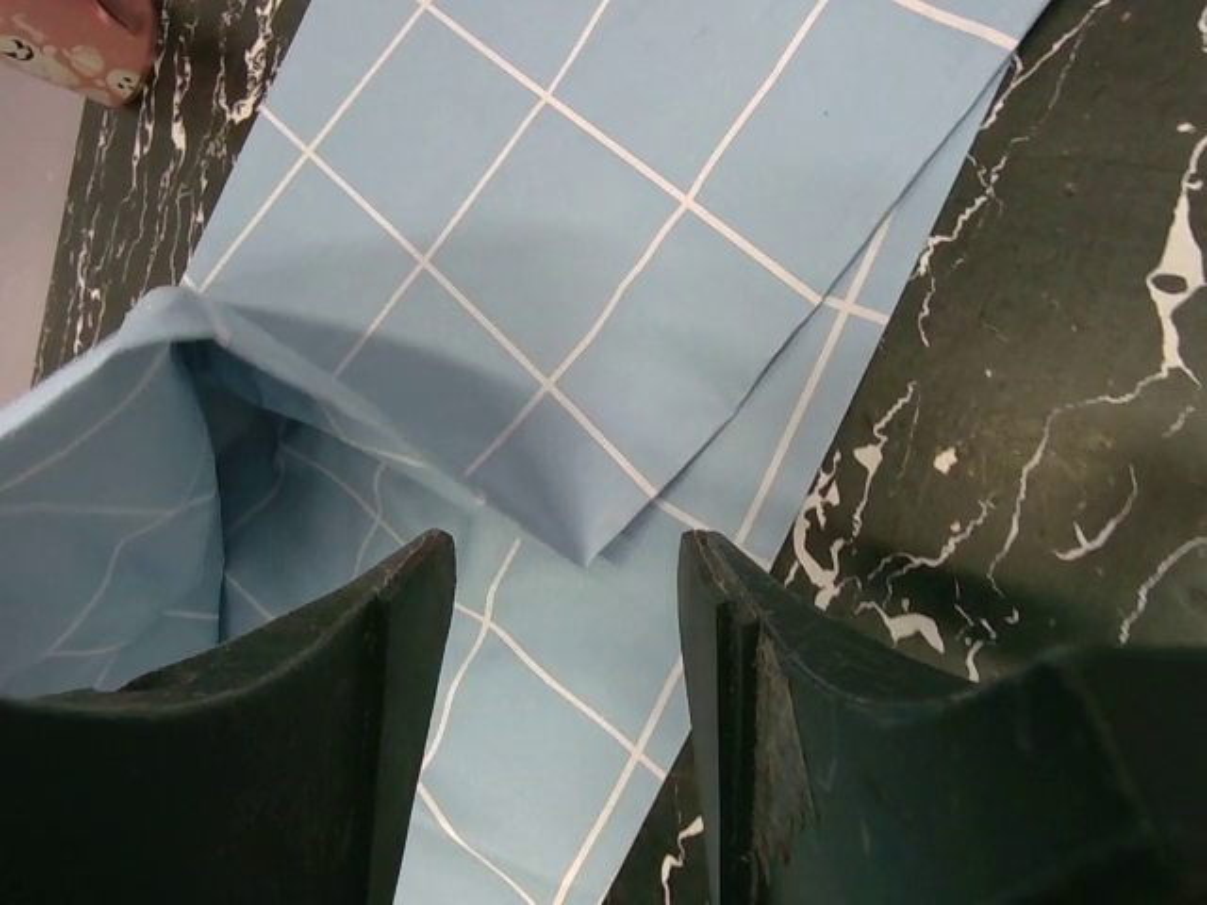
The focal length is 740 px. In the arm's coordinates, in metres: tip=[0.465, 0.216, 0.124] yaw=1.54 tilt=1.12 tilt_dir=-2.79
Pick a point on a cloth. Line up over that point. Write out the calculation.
Cloth: pixel (551, 268)
Spot straight below the gripper: (769, 542)
Gap right in the image ≈ -0.078 m
Gap up in the image ≈ 0.102 m
Image right, in the arm's axes = (cos(yaw), sin(yaw)) = (cos(1.54), sin(1.54)) = (0.031, 1.000)
Image up, in the arm's axes = (-sin(yaw), cos(yaw)) = (-1.000, 0.031)
Move = gap right × image right + gap up × image up = -0.078 × (0.031, 1.000) + 0.102 × (-1.000, 0.031) = (-0.104, -0.075) m
Goal = tip + move = (0.465, 0.216) + (-0.104, -0.075) = (0.361, 0.141) m
Length of the move = √((-0.104)² + (-0.075)²) = 0.128 m
Lined up to begin with (within 0.02 m)? 0.128 ≥ 0.02, so no
